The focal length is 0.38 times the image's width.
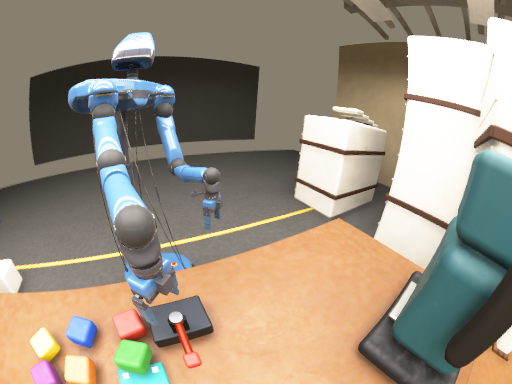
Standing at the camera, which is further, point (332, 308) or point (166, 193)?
point (166, 193)

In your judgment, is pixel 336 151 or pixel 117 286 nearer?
pixel 117 286

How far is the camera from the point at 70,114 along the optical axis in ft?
17.043

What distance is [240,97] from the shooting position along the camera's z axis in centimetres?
929.4

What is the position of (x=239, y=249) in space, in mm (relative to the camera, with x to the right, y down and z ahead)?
(-177, 618, 2019)

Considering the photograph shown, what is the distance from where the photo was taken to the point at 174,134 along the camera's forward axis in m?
0.991

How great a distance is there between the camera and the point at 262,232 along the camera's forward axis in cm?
235.3

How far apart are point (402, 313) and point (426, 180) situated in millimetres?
1843

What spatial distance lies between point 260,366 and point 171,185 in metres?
3.646

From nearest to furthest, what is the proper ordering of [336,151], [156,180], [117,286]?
[117,286] → [336,151] → [156,180]

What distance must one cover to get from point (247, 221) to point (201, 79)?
8228 millimetres

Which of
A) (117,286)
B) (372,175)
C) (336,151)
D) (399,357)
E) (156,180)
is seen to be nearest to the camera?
(399,357)

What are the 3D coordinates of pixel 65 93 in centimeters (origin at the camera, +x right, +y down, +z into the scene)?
(-824.5, -426.3, 467.3)

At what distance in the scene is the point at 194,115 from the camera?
27.795ft

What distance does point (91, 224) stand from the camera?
6.640 feet

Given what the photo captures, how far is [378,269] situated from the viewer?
0.728 m

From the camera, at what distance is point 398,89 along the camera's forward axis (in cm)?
367.5

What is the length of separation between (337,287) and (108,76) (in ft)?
32.417

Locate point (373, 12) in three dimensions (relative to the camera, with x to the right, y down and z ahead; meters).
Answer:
(1.704, -2.604, 1.565)

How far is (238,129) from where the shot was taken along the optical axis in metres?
9.952

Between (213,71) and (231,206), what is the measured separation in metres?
8.105

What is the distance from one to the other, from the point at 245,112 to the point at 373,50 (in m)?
7.130

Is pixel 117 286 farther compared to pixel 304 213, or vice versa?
pixel 304 213
